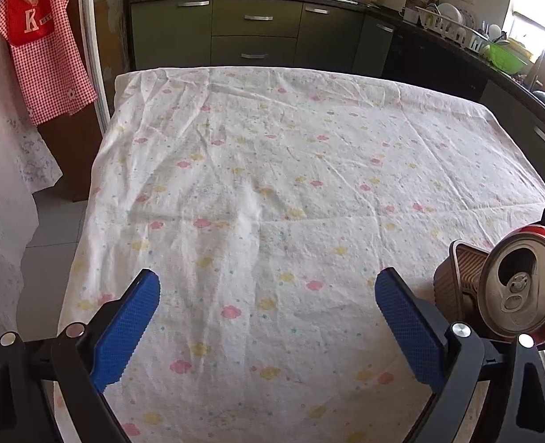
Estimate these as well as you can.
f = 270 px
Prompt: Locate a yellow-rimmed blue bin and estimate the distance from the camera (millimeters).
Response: No yellow-rimmed blue bin in this image

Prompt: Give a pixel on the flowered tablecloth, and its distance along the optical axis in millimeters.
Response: (266, 172), 203 mm

